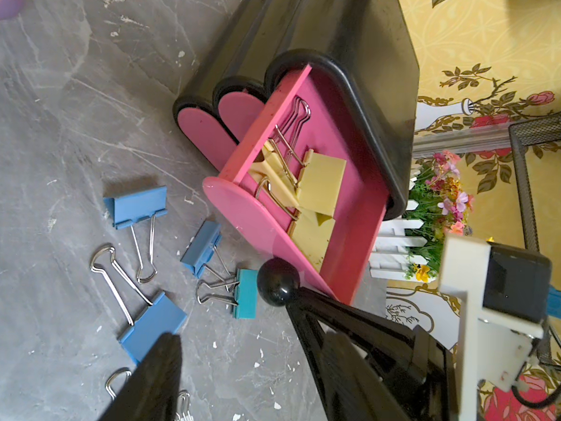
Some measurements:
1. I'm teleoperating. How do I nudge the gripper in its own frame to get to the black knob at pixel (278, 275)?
0.022 m right; 0.070 m down; 0.102 m forward
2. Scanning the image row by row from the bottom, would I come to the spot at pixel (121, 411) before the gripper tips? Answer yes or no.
Yes
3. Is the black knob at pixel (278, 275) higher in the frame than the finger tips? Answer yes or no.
Yes
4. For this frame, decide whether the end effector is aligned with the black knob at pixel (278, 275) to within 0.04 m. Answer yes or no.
No
